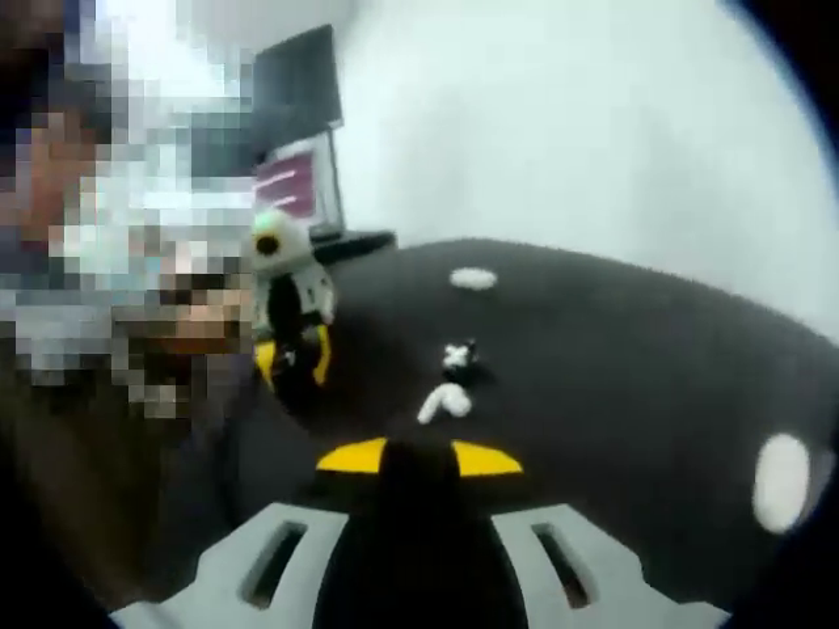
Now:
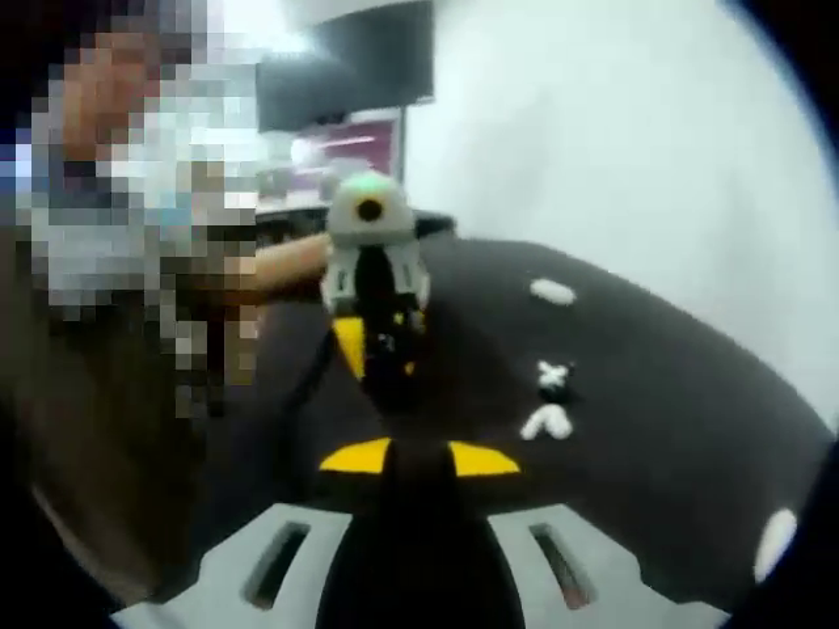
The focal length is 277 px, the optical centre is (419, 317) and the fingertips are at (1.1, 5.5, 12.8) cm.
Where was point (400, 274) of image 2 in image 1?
[305, 295]
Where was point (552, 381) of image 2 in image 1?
[454, 361]
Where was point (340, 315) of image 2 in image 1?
[259, 341]
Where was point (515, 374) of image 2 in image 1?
[423, 362]
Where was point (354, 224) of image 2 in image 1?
[262, 261]
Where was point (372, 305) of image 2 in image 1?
[281, 328]
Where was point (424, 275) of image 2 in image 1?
[328, 292]
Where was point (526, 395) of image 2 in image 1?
[428, 380]
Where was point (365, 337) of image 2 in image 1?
[273, 357]
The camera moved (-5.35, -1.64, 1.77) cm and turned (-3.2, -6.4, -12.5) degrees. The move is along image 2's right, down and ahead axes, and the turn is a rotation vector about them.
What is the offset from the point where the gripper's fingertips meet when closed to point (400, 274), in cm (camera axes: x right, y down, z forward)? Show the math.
Match in image 1: (305, 295)
Lens distortion: too large to triangulate
Depth by eye ≈ 23.9 cm
Right of the camera = (x - centre x) · depth / focal length = (400 - 419) · 23.9 / 277 = -1.6 cm
Down from the camera = (y - centre y) · depth / focal length = (274 - 317) · 23.9 / 277 = -3.7 cm
From the fingertips = (right, down, depth) - fingertips = (-1.6, -3.7, 23.9) - (1.1, 5.5, 12.8) = (-2.7, -9.2, 11.1) cm
Would closing now pinch that exact spot? no
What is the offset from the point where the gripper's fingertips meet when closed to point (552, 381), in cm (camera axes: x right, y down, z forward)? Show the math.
Match in image 1: (454, 361)
Lens distortion: too large to triangulate
Depth by eye ≈ 18.0 cm
Right of the camera ≈ 9.6 cm
Down from the camera ≈ 4.6 cm
From the fingertips = (right, down, depth) - fingertips = (9.6, 4.6, 18.0) - (1.1, 5.5, 12.8) = (8.5, -0.9, 5.2) cm
Would closing now pinch that exact spot? no
